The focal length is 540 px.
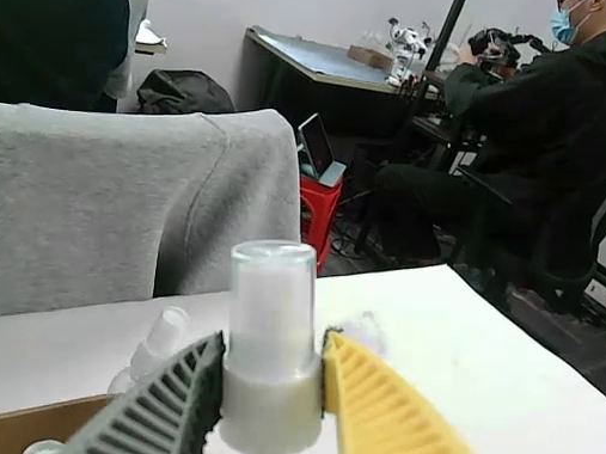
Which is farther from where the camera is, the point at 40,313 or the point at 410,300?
the point at 410,300

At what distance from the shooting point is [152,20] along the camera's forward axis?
7.738 ft

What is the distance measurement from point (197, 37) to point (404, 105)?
992 millimetres

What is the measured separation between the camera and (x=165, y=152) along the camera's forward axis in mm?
451

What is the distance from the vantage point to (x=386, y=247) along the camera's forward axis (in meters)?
2.12

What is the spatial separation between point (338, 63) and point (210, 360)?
2.42 m

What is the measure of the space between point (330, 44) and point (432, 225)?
4.036 feet

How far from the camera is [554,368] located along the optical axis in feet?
2.18

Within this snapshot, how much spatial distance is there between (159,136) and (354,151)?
7.079 ft

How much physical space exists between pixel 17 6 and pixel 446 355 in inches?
27.19

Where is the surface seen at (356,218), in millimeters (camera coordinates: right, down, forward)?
(258, -43, 2598)

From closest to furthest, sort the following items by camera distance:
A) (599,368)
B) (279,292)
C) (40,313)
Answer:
1. (279,292)
2. (40,313)
3. (599,368)

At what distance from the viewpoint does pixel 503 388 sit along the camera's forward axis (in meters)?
0.60

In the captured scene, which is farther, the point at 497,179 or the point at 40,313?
the point at 497,179

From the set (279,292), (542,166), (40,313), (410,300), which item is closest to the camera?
(279,292)

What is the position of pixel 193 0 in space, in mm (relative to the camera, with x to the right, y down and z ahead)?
(-485, -997, 2380)

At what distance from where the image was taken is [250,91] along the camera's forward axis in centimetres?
272.6

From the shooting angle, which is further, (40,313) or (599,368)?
(599,368)

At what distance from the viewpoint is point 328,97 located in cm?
240.2

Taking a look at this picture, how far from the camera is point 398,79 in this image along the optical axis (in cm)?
234.2

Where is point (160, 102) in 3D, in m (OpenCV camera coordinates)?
(-0.606, -0.532, 2.284)

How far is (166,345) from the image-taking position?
1.042 feet

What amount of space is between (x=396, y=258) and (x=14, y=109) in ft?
6.01
